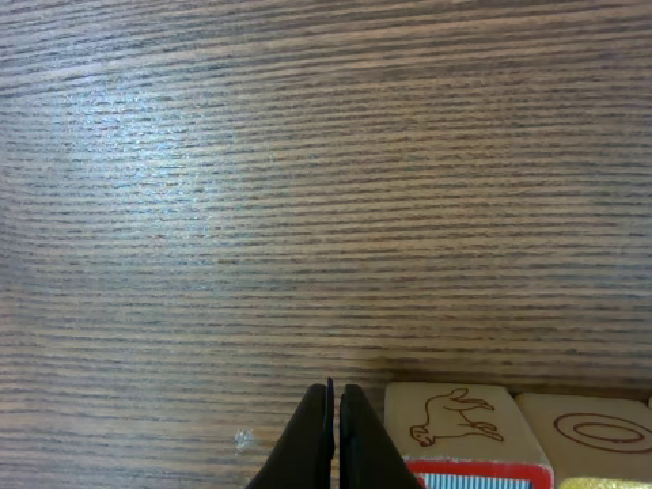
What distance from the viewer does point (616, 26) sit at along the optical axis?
8.9 cm

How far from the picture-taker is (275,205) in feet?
0.350

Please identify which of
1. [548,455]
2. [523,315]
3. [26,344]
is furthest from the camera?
[26,344]

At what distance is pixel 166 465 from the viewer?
0.405 feet

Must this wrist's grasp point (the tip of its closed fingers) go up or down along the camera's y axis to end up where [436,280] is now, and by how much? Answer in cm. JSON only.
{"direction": "up", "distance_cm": 2.6}

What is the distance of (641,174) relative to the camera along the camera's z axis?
93mm

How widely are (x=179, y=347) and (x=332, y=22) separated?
0.290 feet

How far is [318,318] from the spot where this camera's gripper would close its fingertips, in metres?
0.022

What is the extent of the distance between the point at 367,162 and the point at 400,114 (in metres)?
0.013

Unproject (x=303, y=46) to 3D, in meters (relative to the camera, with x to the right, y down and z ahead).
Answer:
(-0.005, -0.045, 0.099)

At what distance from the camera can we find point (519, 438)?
0.082m

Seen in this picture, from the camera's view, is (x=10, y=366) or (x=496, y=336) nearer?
(x=496, y=336)

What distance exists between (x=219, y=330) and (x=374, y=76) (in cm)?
7.3

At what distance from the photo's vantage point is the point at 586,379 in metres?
0.102

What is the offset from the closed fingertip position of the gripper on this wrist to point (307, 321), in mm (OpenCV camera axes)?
(-6, -15, 15)

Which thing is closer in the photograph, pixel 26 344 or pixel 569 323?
pixel 569 323

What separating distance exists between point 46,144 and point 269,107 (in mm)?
59

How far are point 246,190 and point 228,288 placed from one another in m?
0.025

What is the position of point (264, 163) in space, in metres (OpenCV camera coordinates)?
(-0.015, -0.019, 0.105)

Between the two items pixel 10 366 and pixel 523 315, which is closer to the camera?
pixel 523 315

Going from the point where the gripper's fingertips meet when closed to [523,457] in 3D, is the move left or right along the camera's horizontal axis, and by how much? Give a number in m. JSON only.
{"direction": "right", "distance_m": 0.033}

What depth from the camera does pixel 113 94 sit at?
0.108 metres

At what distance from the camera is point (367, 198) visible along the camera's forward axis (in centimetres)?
10.3

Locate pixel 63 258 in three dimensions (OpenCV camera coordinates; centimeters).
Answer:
(-7.0, 0.4, 11.8)

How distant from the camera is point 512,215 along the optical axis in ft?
0.323

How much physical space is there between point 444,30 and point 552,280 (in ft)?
0.199

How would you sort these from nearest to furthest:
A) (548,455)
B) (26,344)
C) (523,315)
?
(548,455) < (523,315) < (26,344)
